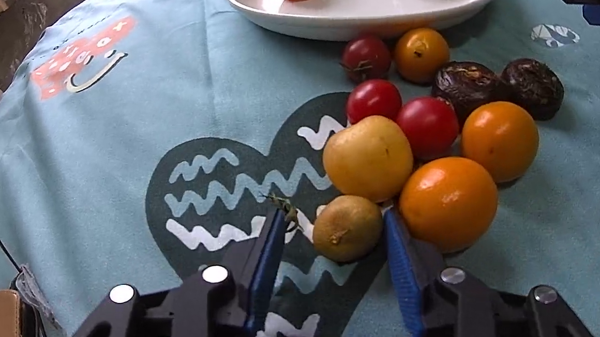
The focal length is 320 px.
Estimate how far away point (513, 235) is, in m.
0.12
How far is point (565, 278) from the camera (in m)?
0.10
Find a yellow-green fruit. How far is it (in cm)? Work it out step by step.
Position in the image: (347, 231)
Opposite edges: (319, 214), (377, 243)
Size in pixels = sqrt((377 - 319)**2 + (243 - 214)**2) = 65 px
True size ~ 2.5 cm
Distance = focal length * true size / size in pixels = 320 * 2.5 / 65 = 12.3 cm
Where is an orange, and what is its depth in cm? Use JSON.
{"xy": [448, 203], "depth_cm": 10.6}
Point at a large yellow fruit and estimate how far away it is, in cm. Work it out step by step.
Position in the image: (367, 159)
Opposite edges: (331, 181), (408, 143)
Size in pixels = sqrt((408 - 331)**2 + (181 - 143)**2) = 86 px
True size ~ 3.5 cm
Distance = focal length * true size / size in pixels = 320 * 3.5 / 86 = 13.0 cm
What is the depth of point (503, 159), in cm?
12.5
